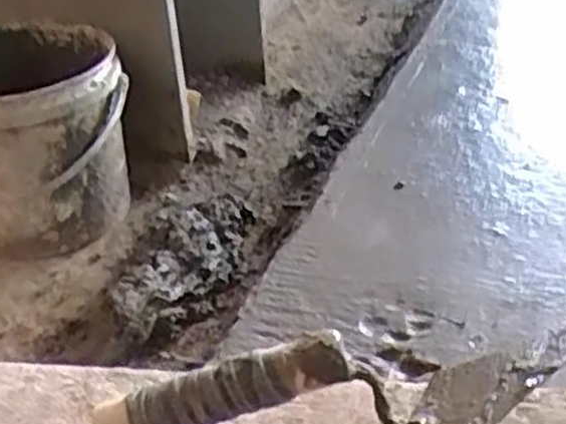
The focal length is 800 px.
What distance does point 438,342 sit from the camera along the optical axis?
2.016 ft

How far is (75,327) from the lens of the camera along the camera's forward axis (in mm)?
784

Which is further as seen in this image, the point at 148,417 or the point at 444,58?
the point at 444,58

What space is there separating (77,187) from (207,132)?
0.255 metres

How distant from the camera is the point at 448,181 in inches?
32.92

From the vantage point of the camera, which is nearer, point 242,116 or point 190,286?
point 190,286

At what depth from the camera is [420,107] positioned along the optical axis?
1004 mm

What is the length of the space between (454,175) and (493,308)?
23.7cm

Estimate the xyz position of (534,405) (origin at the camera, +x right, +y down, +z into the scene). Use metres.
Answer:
(0.147, 0.114, 0.454)

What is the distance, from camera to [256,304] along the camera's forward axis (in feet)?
2.228

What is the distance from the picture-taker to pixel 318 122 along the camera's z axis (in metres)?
1.152

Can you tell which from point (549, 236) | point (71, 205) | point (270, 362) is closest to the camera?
point (270, 362)

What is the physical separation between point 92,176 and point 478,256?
1.381 ft

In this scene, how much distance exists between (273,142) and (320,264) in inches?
17.02

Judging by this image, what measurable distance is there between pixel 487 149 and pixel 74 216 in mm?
464

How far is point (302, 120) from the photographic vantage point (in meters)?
1.180

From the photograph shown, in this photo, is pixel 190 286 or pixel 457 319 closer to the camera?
pixel 457 319

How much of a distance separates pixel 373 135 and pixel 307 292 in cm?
31.0

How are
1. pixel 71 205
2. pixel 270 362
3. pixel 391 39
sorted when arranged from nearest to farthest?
pixel 270 362 → pixel 71 205 → pixel 391 39

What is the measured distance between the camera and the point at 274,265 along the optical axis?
72.0 centimetres

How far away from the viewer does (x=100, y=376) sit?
19.80 inches

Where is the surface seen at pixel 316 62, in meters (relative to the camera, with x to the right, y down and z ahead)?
(0.060, -0.263, 1.402)

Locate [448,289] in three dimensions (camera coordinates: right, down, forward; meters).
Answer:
(0.143, 0.067, 0.679)
